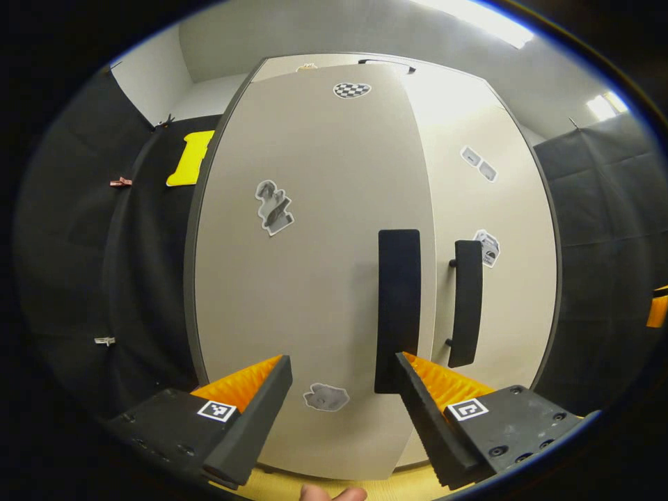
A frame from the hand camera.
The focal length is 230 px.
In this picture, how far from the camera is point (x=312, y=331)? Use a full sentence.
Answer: Measured from the camera, point (x=312, y=331) is 19.0 cm away.
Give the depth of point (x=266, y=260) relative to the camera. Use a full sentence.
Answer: As far as I can tell, point (x=266, y=260) is 20.7 cm from the camera.
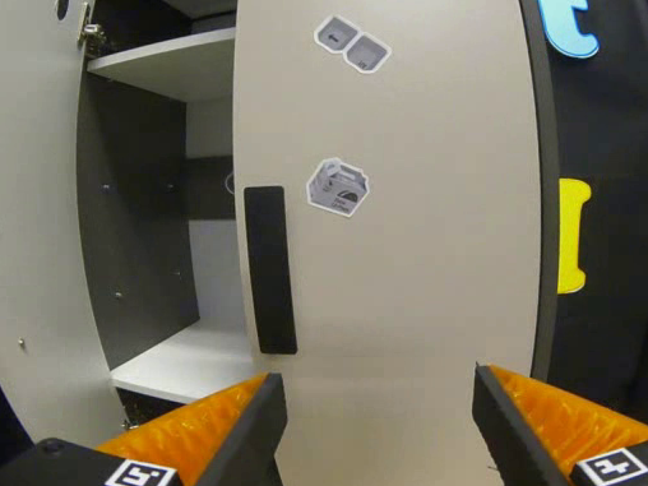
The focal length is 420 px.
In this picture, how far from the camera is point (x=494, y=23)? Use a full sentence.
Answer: Measured from the camera, point (x=494, y=23) is 26.4 cm away.
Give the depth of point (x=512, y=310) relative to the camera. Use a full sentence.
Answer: As far as I can tell, point (x=512, y=310) is 30.3 cm from the camera.
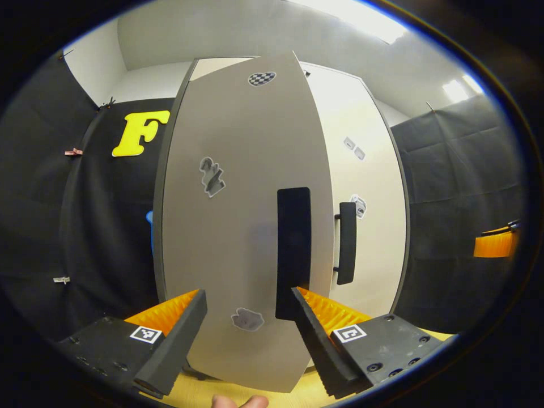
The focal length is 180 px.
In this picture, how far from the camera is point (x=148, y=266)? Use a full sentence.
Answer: Measured from the camera, point (x=148, y=266) is 64.6 cm away.
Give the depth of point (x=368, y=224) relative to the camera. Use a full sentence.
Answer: As far as I can tell, point (x=368, y=224) is 32.7 cm from the camera.
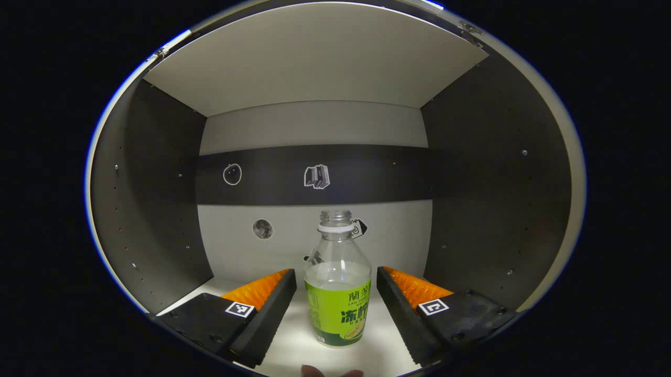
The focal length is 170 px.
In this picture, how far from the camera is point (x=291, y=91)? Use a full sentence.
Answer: Measured from the camera, point (x=291, y=91) is 24.6 cm away.
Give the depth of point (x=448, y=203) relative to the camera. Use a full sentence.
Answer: As far as I can tell, point (x=448, y=203) is 24.2 cm from the camera.
